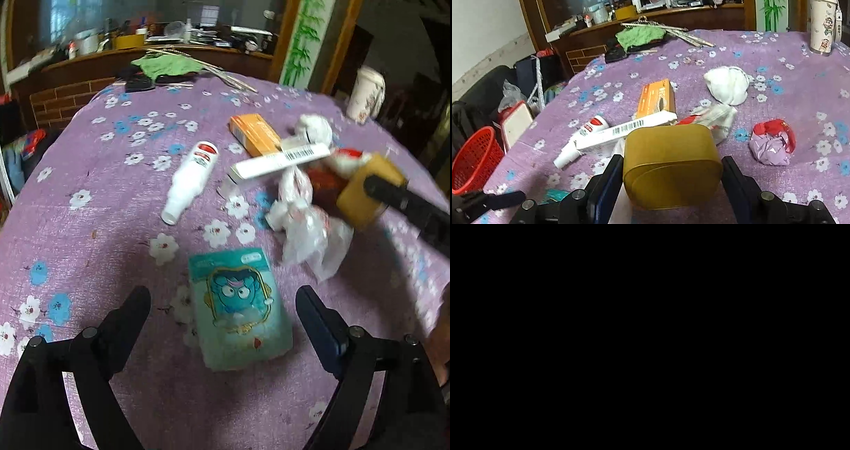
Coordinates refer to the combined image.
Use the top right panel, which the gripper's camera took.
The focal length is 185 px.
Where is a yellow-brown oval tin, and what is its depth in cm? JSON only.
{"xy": [672, 167], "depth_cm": 9.7}
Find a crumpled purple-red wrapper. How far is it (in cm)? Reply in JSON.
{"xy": [772, 141], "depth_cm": 17.6}
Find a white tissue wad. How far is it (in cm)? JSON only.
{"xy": [727, 84], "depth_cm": 25.8}
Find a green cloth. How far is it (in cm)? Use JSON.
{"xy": [642, 34], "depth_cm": 52.0}
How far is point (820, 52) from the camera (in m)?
0.375
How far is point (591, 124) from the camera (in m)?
0.246
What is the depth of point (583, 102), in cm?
36.1
